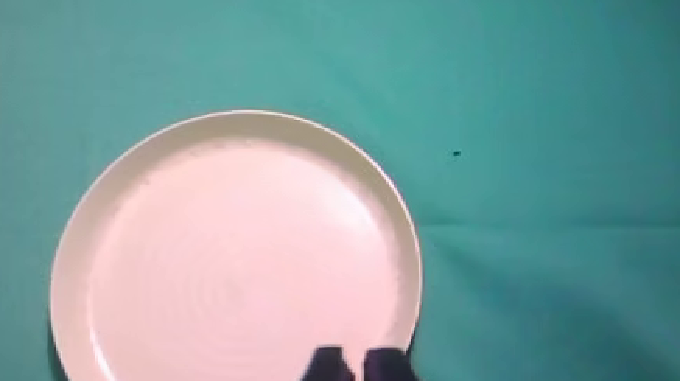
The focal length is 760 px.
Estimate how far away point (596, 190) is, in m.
0.429
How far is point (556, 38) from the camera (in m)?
0.470
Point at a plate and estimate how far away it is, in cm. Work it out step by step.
Pixel: (243, 241)
Edge pixels: (61, 358), (407, 207)
Span in pixels = √((407 - 61)² + (358 - 207)²) = 378 px
Physical span ≈ 18.9 cm
Depth = focal length × physical span / span in pixels = 760 × 18.9 / 378 = 38.0 cm
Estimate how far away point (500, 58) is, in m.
0.466
